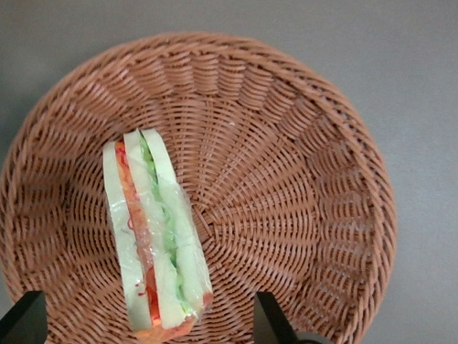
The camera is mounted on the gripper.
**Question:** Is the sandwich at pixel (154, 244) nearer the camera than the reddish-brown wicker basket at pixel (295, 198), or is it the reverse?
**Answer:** The sandwich

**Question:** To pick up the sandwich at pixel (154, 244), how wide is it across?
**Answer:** ~2.0 in

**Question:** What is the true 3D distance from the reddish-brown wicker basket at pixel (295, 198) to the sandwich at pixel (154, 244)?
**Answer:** ~5.3 in

